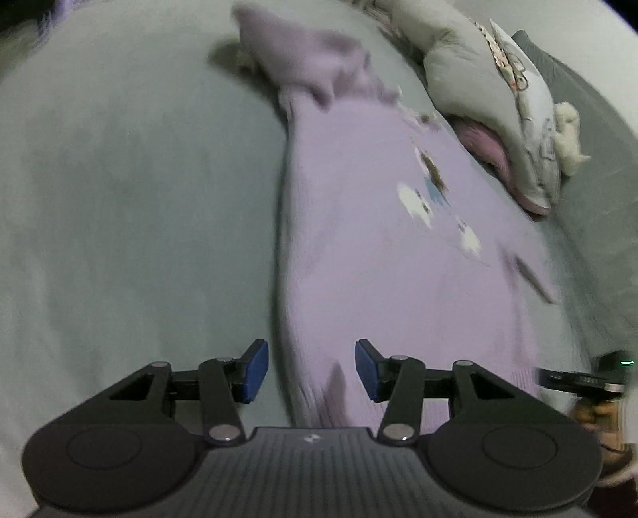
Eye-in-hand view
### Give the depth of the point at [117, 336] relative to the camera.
Close to 0.139 meters.

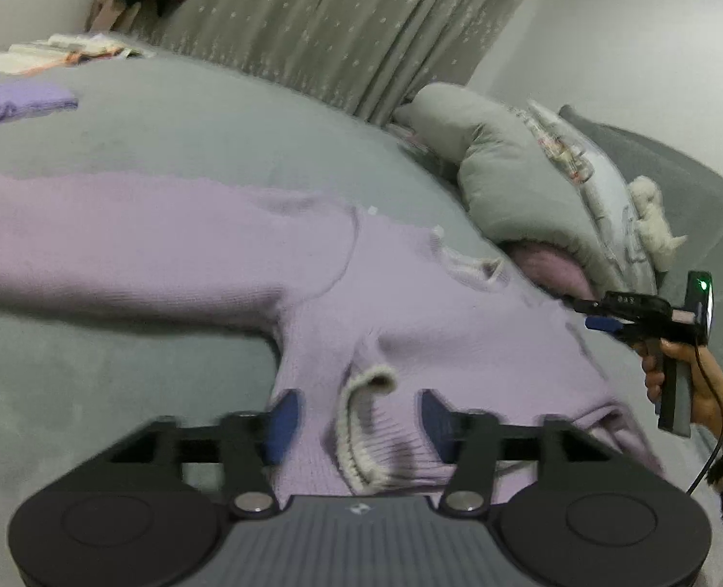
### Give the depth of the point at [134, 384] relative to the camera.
Close to 0.143 meters.

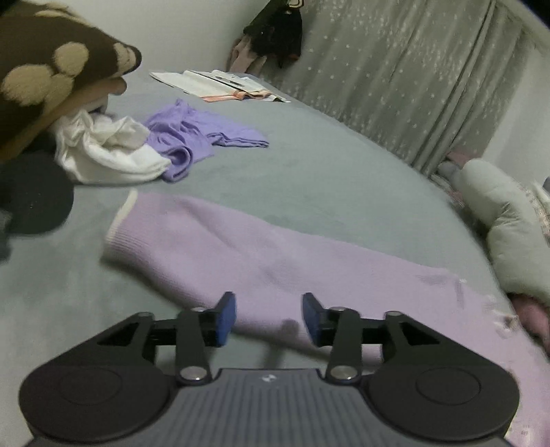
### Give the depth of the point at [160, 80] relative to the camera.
Close to 0.671 meters.

